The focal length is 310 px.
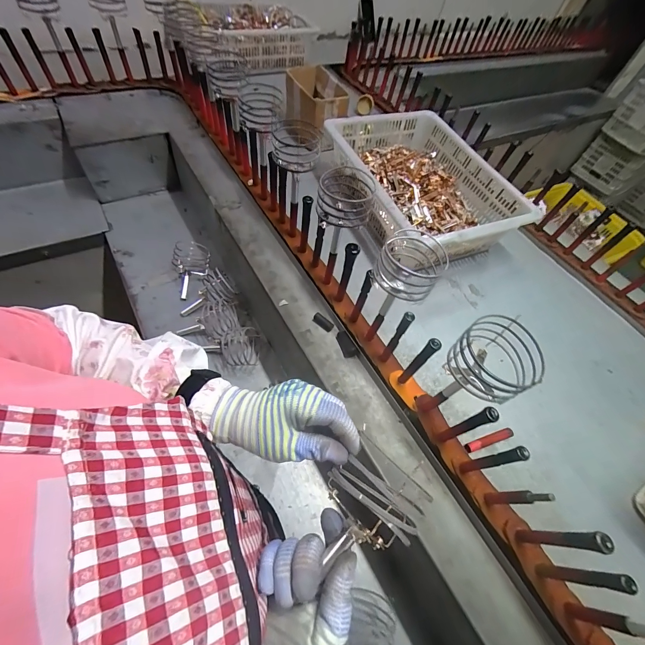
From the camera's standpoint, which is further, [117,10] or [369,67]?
[369,67]

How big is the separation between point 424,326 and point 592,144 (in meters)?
1.93

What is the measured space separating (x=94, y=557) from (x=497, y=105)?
6.183 feet

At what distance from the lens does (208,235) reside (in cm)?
89.6

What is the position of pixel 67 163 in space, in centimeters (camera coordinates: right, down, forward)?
(-68.6, -42.8, 83.9)

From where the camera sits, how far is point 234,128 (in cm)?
74.6

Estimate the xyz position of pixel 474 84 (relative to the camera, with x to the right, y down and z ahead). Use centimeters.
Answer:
(70.5, -110.2, 144.4)

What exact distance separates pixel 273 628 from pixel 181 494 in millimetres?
156

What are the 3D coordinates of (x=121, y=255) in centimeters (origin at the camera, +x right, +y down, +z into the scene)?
(-54.8, -18.3, 85.3)

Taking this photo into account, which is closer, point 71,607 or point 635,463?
point 71,607

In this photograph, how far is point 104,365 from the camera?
1.034 ft

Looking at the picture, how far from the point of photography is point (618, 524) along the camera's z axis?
0.52m

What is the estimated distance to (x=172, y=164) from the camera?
937 mm

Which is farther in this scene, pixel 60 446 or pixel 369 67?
pixel 369 67

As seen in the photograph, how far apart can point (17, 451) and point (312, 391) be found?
215 millimetres

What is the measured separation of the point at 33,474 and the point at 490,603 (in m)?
0.57

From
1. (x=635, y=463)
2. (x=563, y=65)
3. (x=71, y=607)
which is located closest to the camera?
(x=71, y=607)

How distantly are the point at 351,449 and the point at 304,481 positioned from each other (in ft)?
1.31

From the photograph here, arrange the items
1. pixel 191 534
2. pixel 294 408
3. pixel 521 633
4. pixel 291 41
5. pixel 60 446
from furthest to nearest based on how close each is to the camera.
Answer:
pixel 291 41 > pixel 521 633 > pixel 294 408 > pixel 191 534 > pixel 60 446

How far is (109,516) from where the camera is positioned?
185 millimetres

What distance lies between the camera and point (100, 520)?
0.18 metres

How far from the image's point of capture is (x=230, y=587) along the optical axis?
0.710 feet

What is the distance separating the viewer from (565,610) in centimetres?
42.3
